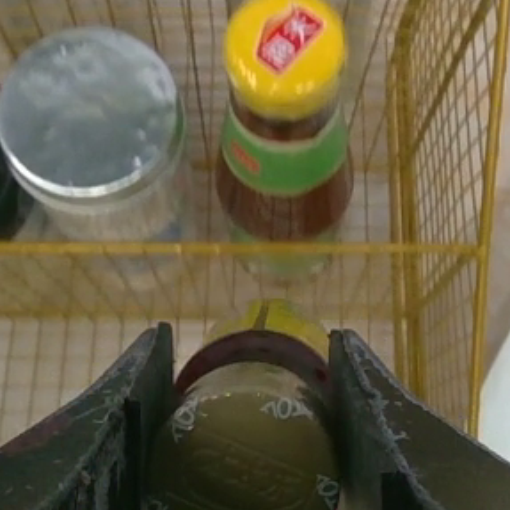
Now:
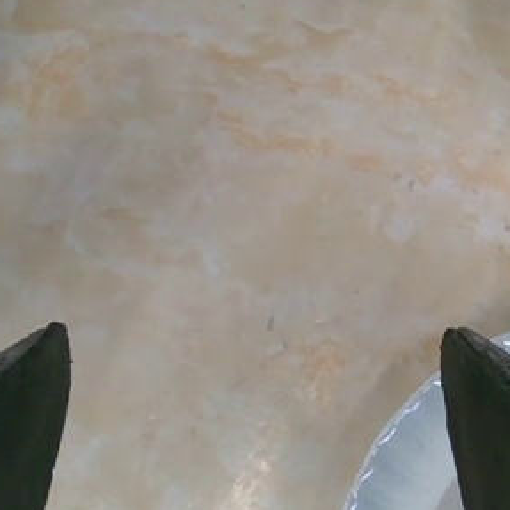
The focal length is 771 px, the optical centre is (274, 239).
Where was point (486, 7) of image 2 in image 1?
hidden
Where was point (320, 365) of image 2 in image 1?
out of view
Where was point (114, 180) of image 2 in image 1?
out of view
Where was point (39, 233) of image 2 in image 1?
out of view
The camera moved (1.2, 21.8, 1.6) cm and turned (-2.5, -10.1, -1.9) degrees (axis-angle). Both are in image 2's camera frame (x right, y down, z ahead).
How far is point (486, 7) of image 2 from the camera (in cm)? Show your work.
Match in image 1: hidden, so can't triangulate
Depth by eye ≈ 36.2 cm
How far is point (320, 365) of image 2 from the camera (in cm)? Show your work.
Match in image 1: out of view, so can't triangulate
Depth by eye ≈ 33.6 cm
